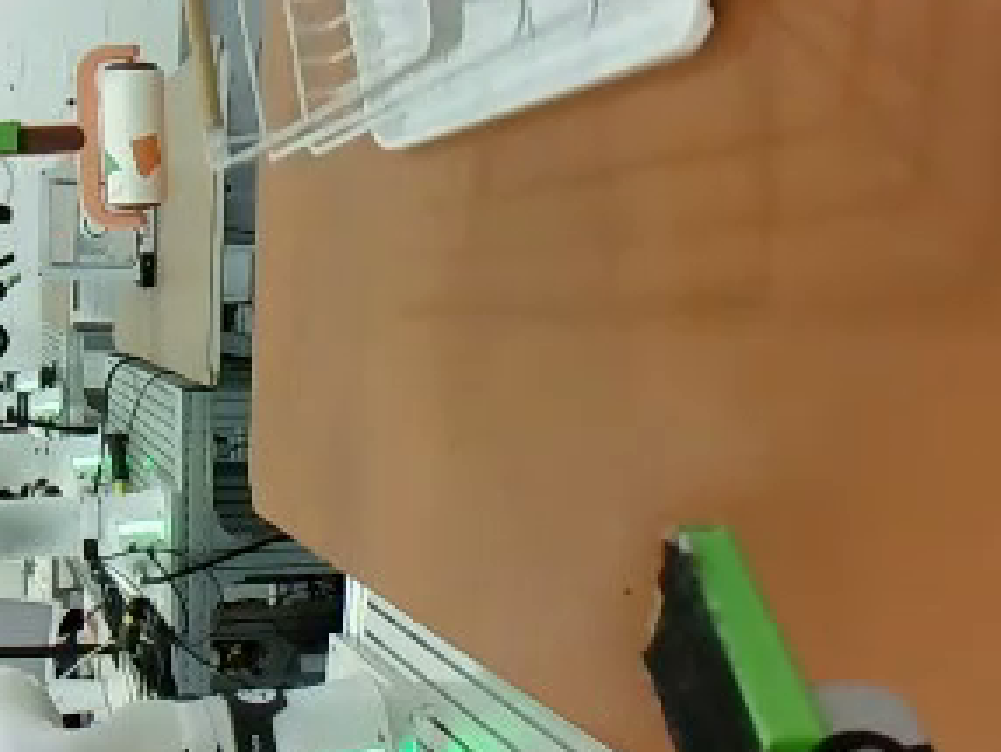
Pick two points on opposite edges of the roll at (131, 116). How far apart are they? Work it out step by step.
True size ≈ 10.6 cm
Edges: (129, 64), (135, 207)
Size in the image = sqrt((135 - 129)^2 + (207 - 64)^2) = 143 px
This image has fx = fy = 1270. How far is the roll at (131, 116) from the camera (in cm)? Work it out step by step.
Depth = focal length * true size / size in the image = 1270 * 10.6 / 143 = 94.1 cm
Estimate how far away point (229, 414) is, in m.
2.022
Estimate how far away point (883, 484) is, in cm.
44.9
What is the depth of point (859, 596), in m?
0.457
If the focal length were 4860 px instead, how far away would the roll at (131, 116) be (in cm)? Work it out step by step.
Depth = focal length * true size / size in the image = 4860 * 10.6 / 143 = 360.3 cm
